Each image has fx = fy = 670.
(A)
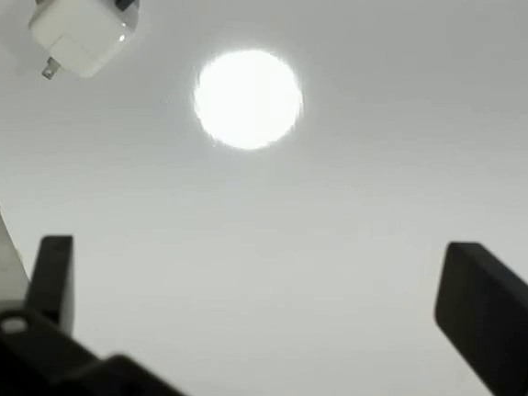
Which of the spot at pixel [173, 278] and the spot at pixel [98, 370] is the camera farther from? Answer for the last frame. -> the spot at pixel [173, 278]
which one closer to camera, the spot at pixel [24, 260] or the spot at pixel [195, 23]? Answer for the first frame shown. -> the spot at pixel [195, 23]
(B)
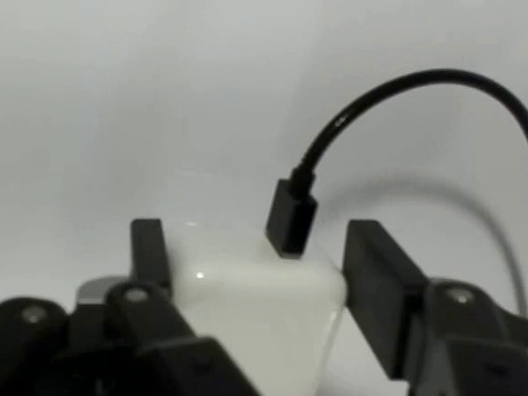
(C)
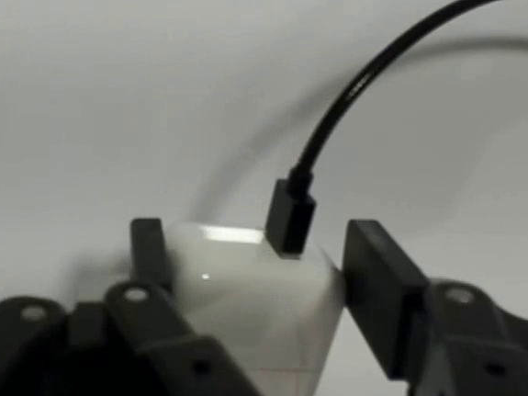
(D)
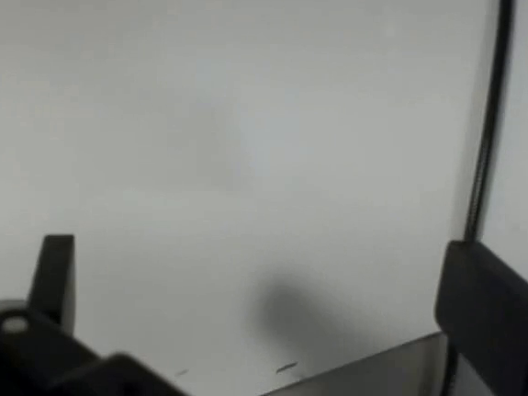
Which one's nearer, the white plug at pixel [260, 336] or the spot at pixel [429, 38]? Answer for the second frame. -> the white plug at pixel [260, 336]
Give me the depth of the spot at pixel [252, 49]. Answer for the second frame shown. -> 0.249 metres
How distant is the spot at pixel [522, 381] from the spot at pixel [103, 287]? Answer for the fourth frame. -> 0.143 metres
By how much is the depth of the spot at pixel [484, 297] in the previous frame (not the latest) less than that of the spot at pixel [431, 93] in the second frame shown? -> 0.122 metres
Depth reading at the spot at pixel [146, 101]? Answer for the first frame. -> 0.408 metres
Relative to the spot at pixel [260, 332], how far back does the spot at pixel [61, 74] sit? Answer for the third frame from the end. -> 0.072 metres
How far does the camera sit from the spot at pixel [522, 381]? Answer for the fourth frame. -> 0.140 metres
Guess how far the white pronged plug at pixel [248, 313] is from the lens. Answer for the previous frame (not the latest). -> 0.163 metres
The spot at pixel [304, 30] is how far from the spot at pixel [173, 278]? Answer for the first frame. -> 0.225 metres
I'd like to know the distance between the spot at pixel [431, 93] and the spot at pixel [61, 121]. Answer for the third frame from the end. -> 0.136 metres
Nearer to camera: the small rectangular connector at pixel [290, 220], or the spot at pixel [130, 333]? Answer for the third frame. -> the spot at pixel [130, 333]
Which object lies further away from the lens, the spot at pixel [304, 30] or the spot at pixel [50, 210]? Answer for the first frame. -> the spot at pixel [50, 210]
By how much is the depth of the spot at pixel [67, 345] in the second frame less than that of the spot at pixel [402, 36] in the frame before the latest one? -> 0.113 metres
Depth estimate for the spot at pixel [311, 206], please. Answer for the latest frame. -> 0.243 metres
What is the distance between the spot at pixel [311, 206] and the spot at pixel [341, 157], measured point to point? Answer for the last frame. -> 0.020 metres
